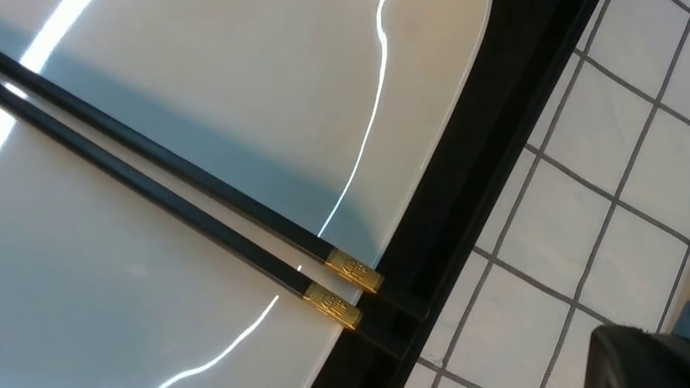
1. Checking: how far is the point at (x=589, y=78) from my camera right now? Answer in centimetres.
around 29.1cm
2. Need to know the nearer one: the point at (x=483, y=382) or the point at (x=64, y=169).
the point at (x=64, y=169)
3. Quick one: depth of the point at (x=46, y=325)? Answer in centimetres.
around 22.4cm
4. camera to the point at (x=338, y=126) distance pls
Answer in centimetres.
around 25.2cm
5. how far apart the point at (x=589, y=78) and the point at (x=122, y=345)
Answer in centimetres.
around 20.7cm
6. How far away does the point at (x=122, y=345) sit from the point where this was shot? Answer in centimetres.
around 22.9cm
